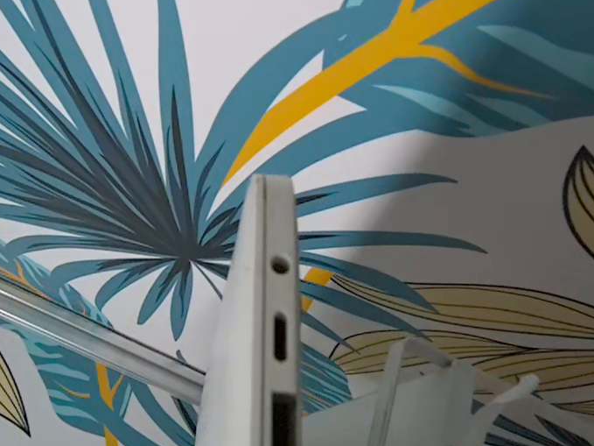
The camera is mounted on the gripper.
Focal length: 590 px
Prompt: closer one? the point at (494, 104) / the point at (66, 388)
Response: the point at (494, 104)

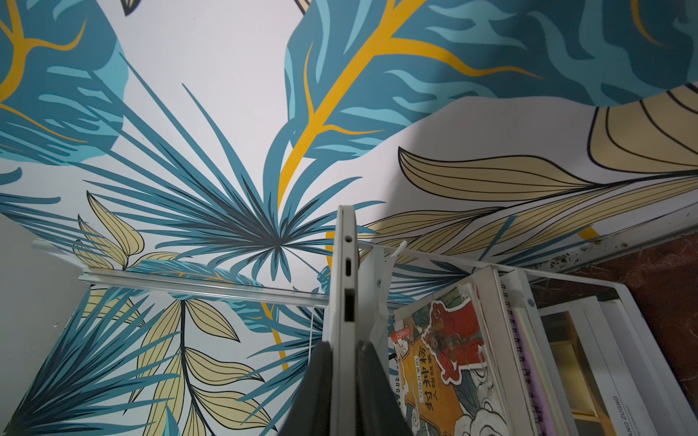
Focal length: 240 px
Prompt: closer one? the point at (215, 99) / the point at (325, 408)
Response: the point at (325, 408)

